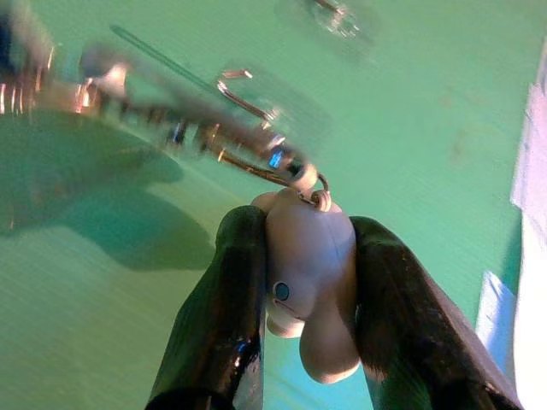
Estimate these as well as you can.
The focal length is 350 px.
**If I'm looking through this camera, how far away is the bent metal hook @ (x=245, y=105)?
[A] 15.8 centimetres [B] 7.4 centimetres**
A

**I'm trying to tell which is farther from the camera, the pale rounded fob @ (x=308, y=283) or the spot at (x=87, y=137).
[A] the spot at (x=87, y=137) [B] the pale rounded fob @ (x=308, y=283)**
A

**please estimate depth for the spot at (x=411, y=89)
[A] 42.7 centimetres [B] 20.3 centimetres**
B

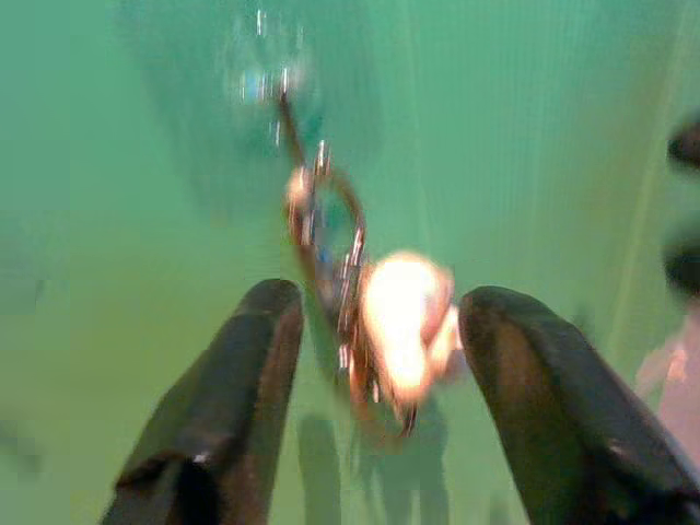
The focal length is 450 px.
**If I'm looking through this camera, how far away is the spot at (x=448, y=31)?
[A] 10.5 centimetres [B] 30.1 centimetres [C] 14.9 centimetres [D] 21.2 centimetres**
A

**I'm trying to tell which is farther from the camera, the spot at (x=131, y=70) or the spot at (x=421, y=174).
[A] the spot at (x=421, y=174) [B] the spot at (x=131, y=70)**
A

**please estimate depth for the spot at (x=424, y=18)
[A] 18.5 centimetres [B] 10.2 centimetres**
B

